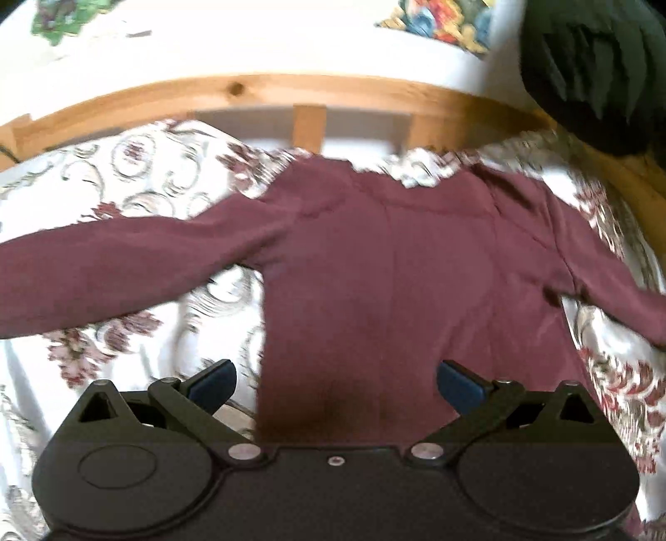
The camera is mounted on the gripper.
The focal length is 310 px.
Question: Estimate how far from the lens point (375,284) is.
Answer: 300 mm, roughly.

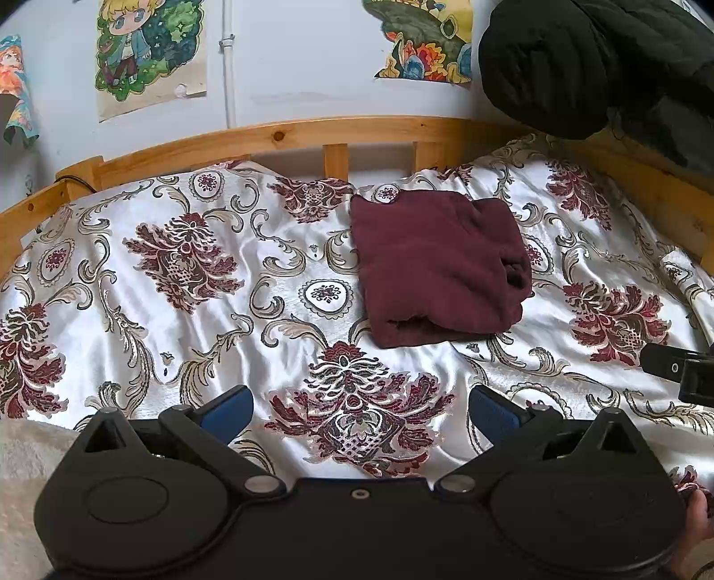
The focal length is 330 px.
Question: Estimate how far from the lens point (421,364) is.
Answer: 325 mm, roughly.

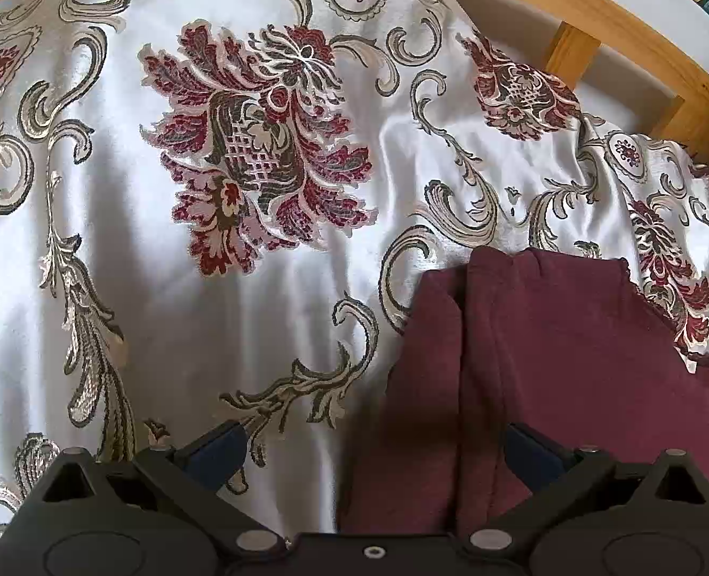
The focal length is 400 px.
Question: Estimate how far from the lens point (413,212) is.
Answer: 256 mm, roughly.

